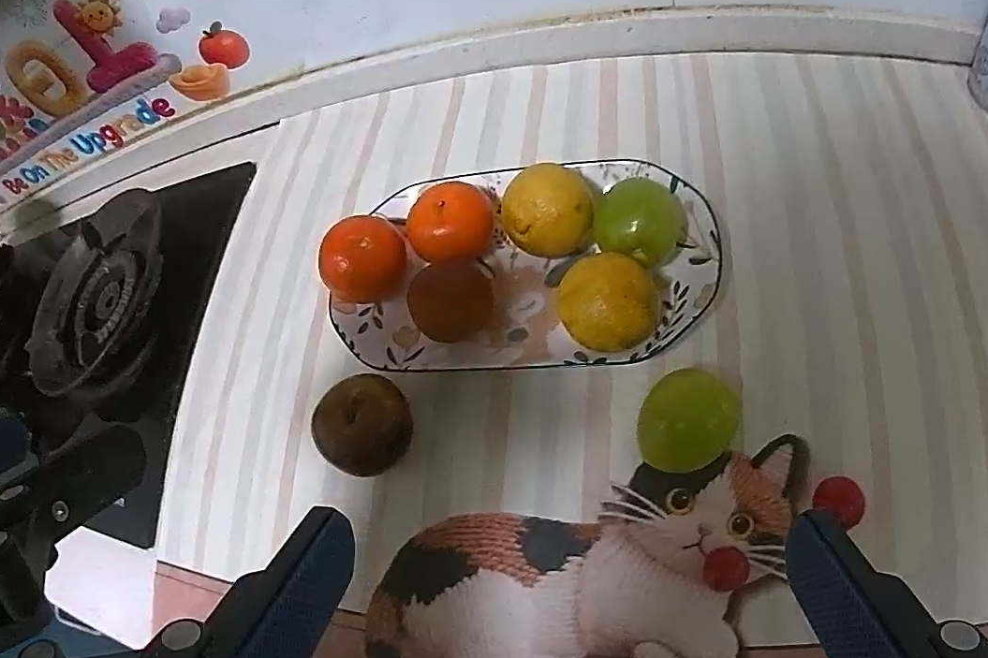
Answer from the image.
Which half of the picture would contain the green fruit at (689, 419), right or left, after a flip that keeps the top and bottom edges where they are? left
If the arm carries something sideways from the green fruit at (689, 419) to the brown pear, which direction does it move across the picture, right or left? left
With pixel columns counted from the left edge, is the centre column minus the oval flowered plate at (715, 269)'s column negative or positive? negative
